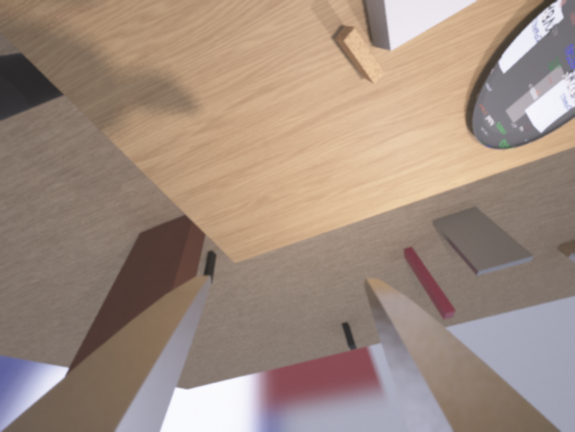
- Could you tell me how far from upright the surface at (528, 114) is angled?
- 90°
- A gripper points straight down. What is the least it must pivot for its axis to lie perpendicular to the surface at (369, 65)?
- 1°
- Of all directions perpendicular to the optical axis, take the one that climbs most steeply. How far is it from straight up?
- 47°
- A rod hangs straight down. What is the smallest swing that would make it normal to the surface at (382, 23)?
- 90°
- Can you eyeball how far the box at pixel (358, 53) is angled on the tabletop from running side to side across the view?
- 42°
